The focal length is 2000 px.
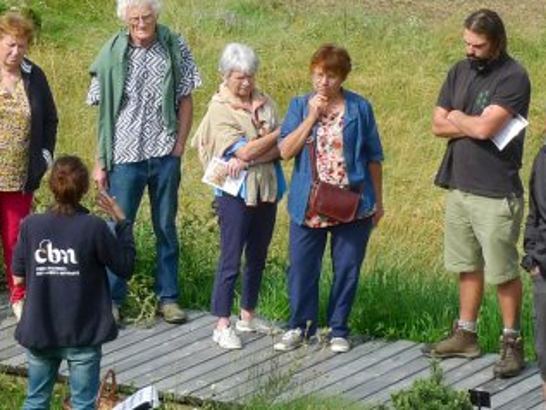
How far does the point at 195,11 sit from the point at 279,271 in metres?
11.1

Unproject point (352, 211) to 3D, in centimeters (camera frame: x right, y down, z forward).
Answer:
(34, 3, 864)

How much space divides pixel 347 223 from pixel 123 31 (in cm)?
139

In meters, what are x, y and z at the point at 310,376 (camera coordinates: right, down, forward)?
(0.16, 0.72, 8.49)

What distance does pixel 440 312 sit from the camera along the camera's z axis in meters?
9.38

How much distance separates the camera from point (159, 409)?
8170mm

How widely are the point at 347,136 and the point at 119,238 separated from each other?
1580mm

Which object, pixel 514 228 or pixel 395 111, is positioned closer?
pixel 514 228

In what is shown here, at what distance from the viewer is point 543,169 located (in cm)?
746

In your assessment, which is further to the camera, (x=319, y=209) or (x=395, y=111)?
(x=395, y=111)

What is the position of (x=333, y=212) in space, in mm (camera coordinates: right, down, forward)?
(257, 33, 8638)

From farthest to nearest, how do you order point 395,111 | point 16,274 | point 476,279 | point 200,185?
point 395,111, point 200,185, point 476,279, point 16,274

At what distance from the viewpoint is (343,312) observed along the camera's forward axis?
8.91 meters

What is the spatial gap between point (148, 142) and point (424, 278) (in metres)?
1.77

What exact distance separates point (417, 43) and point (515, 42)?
3.52 ft

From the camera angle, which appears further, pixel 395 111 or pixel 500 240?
pixel 395 111

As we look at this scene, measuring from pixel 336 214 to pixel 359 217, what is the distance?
0.13m

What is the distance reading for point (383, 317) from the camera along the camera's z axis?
9.44 meters

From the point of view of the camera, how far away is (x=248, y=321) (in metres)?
9.15

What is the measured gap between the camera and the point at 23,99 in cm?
899

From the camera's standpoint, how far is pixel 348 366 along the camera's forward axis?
874cm

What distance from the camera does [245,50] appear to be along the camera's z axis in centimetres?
873

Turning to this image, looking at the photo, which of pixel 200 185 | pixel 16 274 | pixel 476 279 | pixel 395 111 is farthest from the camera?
pixel 395 111
